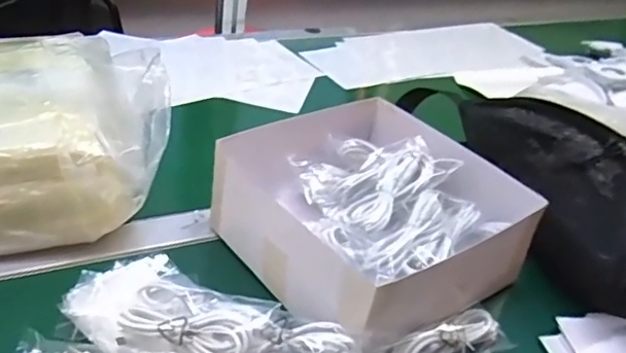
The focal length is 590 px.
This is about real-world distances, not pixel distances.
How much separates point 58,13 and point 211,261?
4.017 feet

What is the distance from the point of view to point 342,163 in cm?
59.1

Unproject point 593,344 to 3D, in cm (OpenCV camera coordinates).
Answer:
(22.2, 13.4, 49.6)

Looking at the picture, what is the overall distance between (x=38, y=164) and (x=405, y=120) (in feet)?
1.136

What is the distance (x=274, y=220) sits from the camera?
450mm

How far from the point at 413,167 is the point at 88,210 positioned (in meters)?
0.285

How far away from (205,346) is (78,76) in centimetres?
25.1

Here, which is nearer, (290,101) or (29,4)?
(290,101)

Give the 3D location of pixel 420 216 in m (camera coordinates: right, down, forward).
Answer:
(0.088, 0.033, 0.502)

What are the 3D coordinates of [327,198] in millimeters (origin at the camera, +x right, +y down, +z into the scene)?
(13, 20, 543)

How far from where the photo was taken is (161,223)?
1.814 feet

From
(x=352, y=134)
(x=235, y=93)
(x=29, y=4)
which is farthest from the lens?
(x=29, y=4)

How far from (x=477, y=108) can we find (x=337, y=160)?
0.600 feet

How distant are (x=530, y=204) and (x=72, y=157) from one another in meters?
0.372

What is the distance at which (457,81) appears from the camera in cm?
91.6

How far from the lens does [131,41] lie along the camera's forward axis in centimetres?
87.2

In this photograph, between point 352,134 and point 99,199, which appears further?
point 352,134

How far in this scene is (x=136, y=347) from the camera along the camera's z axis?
40.0 cm

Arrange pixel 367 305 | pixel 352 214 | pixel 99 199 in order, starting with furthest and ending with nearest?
1. pixel 352 214
2. pixel 99 199
3. pixel 367 305

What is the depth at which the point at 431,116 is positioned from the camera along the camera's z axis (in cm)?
68.2

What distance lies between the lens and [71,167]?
43.9cm

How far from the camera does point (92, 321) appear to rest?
412 mm

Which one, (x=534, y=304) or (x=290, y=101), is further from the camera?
(x=290, y=101)
